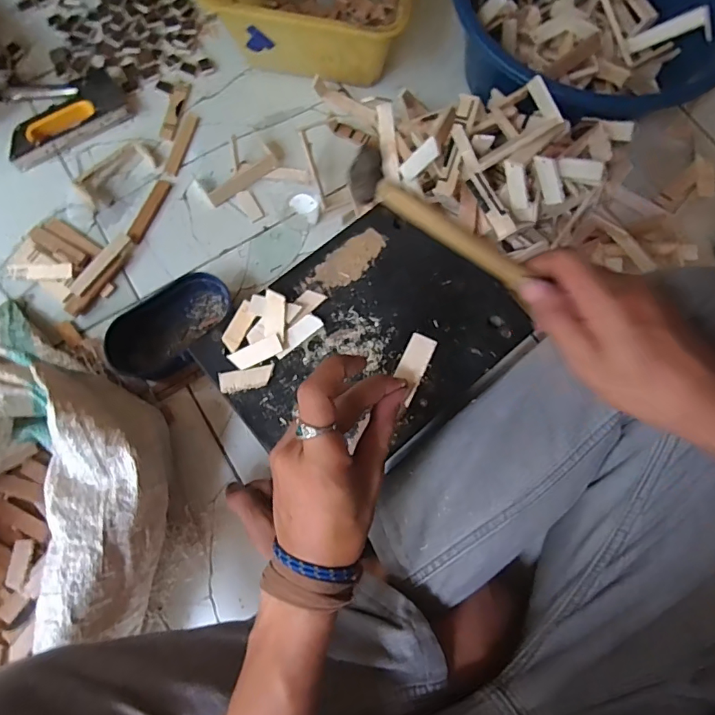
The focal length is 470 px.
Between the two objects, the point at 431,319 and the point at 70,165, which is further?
the point at 70,165

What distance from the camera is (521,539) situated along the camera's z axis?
1.358 ft

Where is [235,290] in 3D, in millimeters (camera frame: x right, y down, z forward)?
(-158, -87, 600)

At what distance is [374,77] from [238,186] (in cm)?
24.4

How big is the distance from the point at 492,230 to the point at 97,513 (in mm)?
473

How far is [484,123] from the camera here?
523 millimetres

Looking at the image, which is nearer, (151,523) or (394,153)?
(151,523)

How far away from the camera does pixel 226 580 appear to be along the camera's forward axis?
1.718ft

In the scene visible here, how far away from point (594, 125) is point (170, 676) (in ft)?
2.068

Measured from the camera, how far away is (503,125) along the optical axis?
51.0 cm

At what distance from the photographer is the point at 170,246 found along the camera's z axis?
2.026 ft

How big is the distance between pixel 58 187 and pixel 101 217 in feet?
0.289

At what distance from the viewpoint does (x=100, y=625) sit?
0.402 metres

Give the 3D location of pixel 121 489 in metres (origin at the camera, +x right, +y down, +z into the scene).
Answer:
(-0.220, 0.122, 0.429)

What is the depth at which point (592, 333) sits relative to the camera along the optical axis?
0.959ft

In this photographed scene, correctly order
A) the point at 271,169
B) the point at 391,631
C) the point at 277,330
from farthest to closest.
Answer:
the point at 271,169 > the point at 277,330 > the point at 391,631

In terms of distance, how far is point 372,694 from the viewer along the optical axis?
37.8 centimetres

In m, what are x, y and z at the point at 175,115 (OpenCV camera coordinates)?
(-0.259, -0.342, 0.657)

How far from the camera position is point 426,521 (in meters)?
0.435

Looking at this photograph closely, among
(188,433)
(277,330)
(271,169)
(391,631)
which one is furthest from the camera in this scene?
(271,169)

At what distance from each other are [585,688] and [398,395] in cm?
28.2

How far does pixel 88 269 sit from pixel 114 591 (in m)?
0.386

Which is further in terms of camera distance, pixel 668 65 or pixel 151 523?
pixel 668 65
